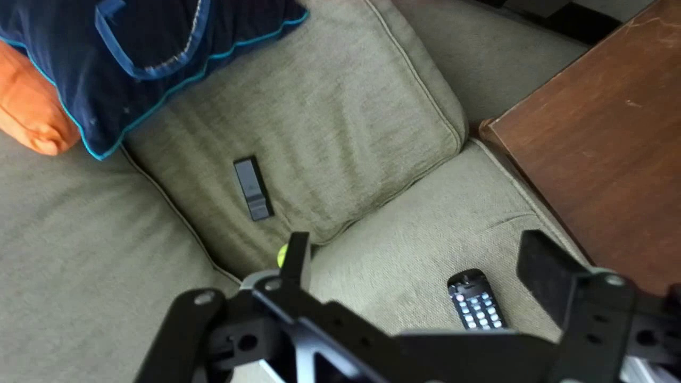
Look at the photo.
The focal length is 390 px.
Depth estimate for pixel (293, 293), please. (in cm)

11.2

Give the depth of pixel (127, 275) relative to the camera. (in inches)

25.1

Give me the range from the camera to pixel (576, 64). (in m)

0.543

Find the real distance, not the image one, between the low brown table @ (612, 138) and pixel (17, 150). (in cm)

89.8

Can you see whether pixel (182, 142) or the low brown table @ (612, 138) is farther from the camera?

pixel (182, 142)

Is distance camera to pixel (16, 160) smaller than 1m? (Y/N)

Y.

